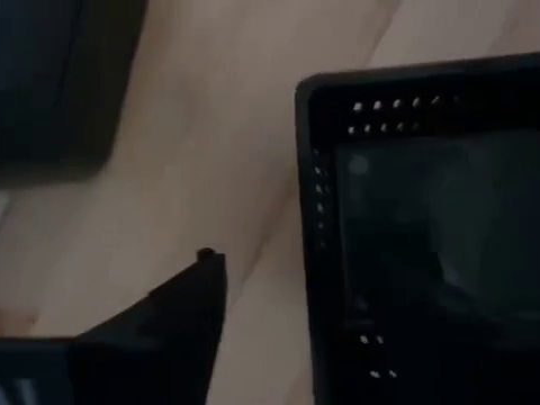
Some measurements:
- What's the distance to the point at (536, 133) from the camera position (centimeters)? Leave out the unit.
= 18
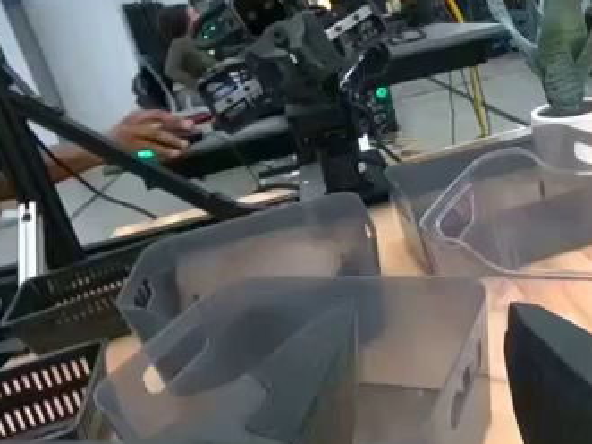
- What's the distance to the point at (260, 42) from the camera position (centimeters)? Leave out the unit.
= 53
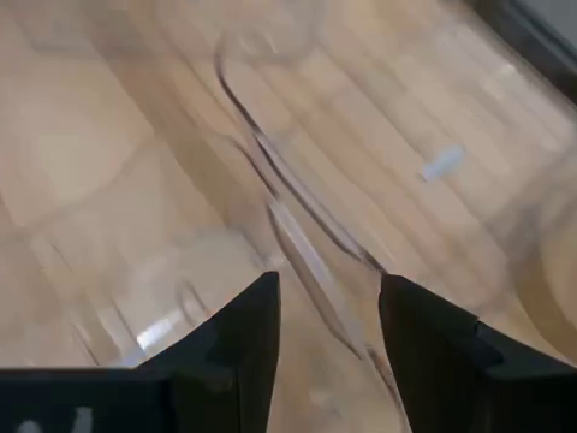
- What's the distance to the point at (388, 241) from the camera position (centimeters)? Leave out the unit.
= 28
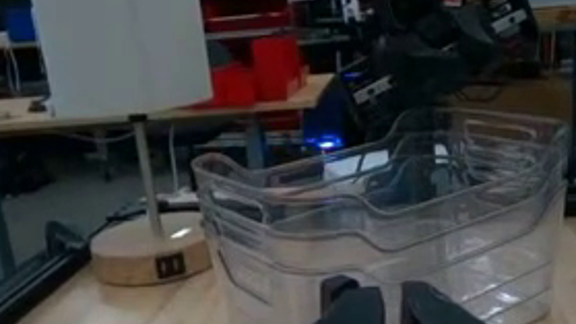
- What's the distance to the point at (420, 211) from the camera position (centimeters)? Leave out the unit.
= 41
